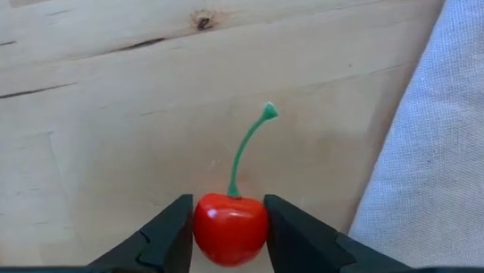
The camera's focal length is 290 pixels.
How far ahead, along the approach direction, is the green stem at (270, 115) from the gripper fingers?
Close to 0.3 in.
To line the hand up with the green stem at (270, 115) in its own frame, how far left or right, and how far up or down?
The gripper should go 0.5 in right and 1.4 in up.
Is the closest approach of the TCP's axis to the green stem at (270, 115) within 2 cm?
no
